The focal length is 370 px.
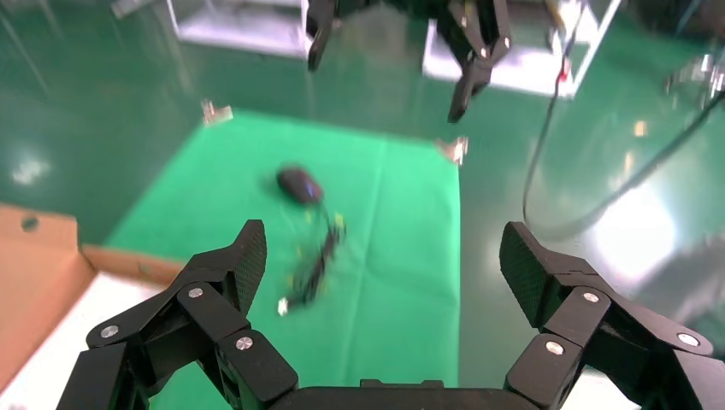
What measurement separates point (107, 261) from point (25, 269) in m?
0.116

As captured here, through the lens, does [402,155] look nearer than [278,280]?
No

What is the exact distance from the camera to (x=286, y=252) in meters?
0.605

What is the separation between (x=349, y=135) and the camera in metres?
0.823

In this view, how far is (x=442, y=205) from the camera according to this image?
70.1 centimetres

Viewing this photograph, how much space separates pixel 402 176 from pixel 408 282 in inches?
9.50

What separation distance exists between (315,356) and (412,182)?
1.250 ft

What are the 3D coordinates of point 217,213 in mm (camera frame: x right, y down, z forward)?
(-256, 6, 651)

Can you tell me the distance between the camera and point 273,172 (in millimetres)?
727

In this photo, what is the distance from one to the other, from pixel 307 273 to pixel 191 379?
207 millimetres

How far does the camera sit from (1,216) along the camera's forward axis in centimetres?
60.7

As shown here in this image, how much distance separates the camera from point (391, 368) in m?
0.497

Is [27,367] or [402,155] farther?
[402,155]

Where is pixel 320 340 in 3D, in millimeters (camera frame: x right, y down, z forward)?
(-60, 181, 514)

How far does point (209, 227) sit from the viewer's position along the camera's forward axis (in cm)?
62.9

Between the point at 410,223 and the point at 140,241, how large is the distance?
455 millimetres

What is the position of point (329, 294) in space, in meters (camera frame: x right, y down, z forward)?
(-0.051, 0.128, 0.562)

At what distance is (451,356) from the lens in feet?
1.687

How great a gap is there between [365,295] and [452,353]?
0.484 feet

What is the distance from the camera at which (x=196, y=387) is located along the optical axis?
464mm
